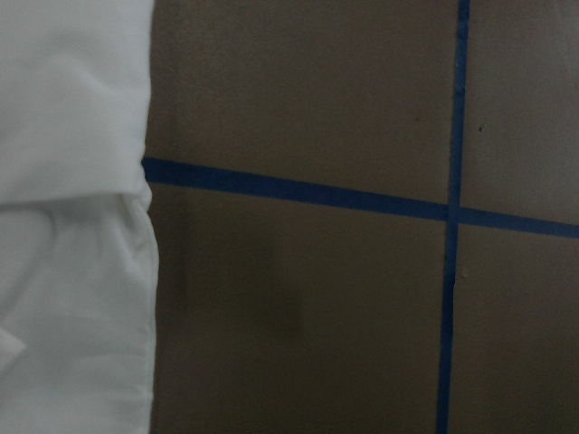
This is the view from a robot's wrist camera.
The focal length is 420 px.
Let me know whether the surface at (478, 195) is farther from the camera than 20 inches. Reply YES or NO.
NO
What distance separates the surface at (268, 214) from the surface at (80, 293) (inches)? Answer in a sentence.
My estimate is 3.3 inches.
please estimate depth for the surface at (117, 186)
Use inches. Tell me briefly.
Roughly 5.9 inches.
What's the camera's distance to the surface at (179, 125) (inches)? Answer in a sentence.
I'd estimate 7.0 inches.
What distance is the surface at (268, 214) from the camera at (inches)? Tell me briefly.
About 7.7 inches.
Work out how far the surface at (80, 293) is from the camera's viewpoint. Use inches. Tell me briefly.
Close to 6.2 inches.
